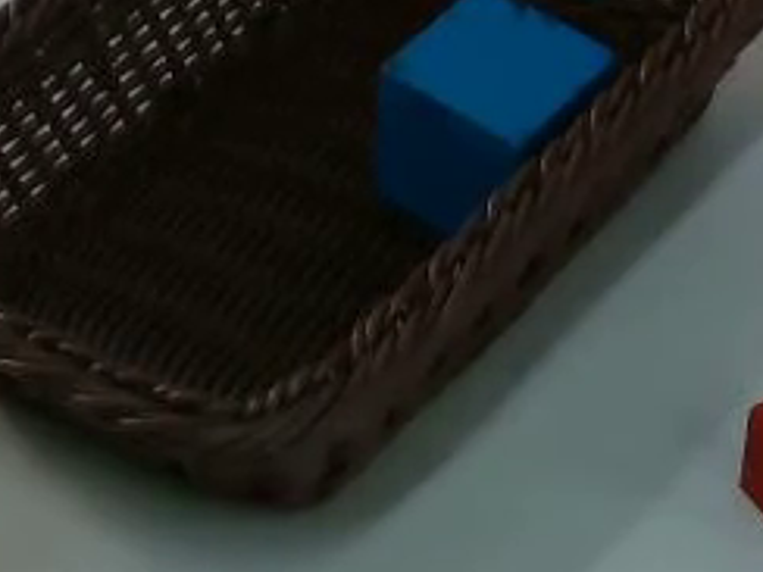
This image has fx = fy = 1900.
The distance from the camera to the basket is 47 centimetres.
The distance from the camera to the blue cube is 53 centimetres.
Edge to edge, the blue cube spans 7 centimetres.
